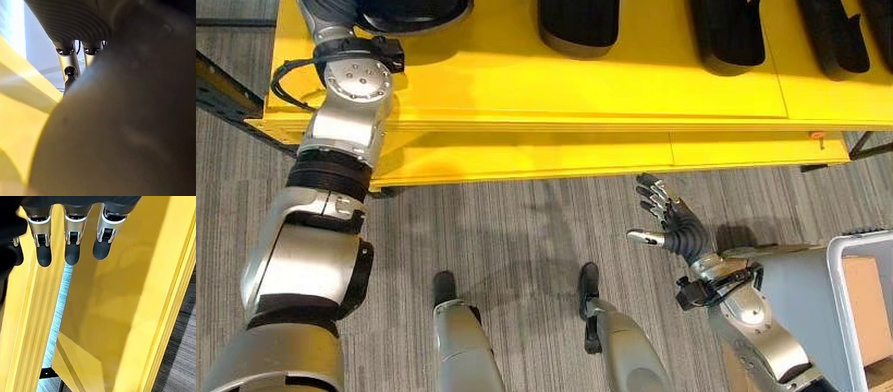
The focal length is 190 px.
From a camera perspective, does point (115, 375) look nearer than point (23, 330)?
No

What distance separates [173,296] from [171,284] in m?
0.029

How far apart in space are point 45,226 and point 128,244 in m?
0.496

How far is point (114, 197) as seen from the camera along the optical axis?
82mm

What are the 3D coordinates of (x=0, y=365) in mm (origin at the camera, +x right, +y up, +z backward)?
(-187, -139, -347)

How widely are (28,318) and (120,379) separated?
1.368 ft

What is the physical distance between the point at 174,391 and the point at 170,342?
0.496 feet

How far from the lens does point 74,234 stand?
6.10 inches

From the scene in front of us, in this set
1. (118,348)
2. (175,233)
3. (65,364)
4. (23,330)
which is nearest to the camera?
(23,330)

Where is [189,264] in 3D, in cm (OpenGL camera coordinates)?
(21.1, 7.0, -50.9)

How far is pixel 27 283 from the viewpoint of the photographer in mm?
263

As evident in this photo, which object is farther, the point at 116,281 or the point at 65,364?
the point at 65,364

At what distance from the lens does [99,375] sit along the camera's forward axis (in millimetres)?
646

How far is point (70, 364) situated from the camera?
744 mm

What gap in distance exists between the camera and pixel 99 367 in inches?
25.43

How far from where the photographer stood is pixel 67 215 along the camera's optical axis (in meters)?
0.135

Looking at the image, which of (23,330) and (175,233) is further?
(175,233)

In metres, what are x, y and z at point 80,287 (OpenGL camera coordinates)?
(-0.070, 0.026, -0.741)

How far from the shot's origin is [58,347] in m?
0.809

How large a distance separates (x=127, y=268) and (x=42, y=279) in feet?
1.227

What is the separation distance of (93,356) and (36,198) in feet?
2.122

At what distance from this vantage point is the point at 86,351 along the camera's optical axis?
27.42 inches

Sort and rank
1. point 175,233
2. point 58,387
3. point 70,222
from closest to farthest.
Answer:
point 70,222, point 175,233, point 58,387
